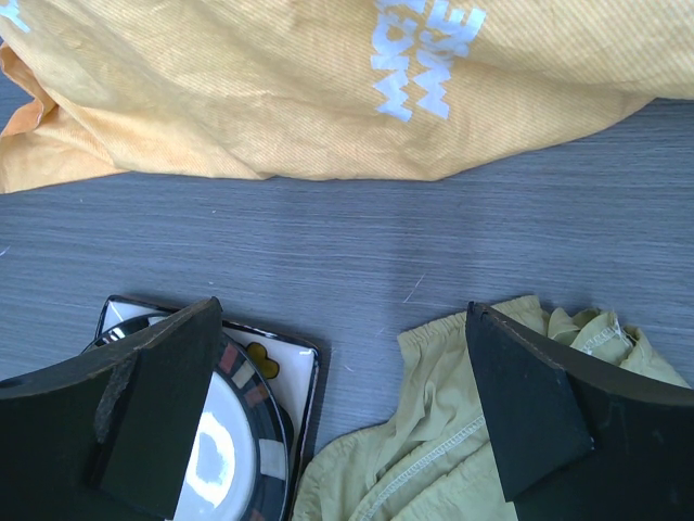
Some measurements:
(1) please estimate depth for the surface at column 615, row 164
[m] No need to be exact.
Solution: 0.30 m
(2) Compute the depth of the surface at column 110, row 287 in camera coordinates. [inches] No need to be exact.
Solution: 16 in
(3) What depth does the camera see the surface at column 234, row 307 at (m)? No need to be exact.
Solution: 0.36 m
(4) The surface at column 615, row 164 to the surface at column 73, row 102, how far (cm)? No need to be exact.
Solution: 44 cm
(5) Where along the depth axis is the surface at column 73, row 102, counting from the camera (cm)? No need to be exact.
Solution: 37 cm
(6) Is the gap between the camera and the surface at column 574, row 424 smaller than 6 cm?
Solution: no
